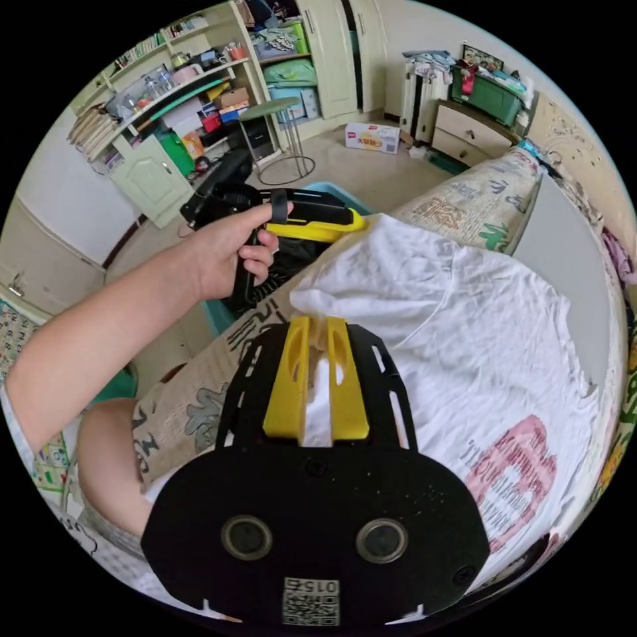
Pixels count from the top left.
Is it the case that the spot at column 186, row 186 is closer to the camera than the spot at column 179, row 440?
No
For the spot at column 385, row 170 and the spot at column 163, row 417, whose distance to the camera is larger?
The spot at column 385, row 170
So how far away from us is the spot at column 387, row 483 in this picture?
3.9 centimetres
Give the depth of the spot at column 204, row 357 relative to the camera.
20.7 centimetres
